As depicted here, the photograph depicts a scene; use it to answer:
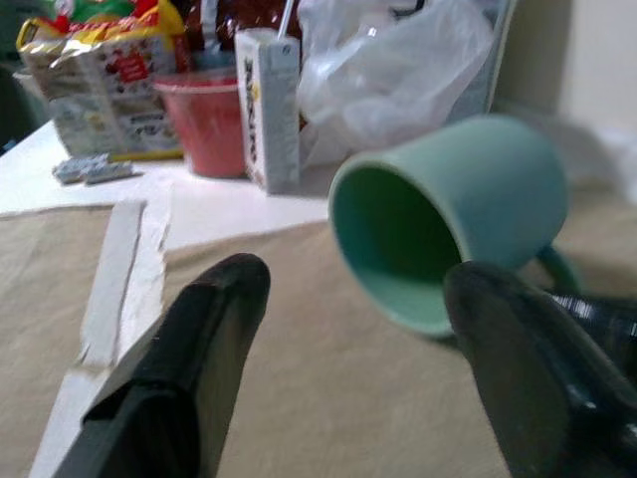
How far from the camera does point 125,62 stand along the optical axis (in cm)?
38.2

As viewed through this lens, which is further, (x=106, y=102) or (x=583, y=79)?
(x=106, y=102)

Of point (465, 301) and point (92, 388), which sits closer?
point (465, 301)

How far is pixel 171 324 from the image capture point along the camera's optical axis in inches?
2.78

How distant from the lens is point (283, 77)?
29.0 centimetres

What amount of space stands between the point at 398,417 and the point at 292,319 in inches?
2.94

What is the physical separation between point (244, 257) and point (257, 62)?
0.730ft

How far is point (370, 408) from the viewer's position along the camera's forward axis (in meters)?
0.16

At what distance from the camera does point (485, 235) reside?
0.15 m

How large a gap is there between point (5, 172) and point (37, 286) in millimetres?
253

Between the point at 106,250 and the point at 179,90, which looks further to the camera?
the point at 179,90

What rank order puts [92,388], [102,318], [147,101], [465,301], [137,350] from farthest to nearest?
[147,101] > [102,318] > [92,388] > [465,301] > [137,350]

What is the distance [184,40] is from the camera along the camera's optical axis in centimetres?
42.0

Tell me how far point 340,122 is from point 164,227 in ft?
0.50

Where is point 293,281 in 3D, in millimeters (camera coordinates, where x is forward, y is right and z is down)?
(237, -17, 24)

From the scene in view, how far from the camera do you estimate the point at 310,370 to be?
179 mm

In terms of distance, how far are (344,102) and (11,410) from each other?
23.6cm

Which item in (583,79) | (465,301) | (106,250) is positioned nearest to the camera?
(465,301)

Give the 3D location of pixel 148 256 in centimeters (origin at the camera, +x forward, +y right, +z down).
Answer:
(26.8, -11.5, 1.0)

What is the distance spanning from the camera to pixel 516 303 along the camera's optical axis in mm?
74

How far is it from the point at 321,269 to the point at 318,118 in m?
0.11

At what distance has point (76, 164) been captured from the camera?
0.40 metres

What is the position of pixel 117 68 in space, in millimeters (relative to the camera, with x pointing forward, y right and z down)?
(385, -196, -167)
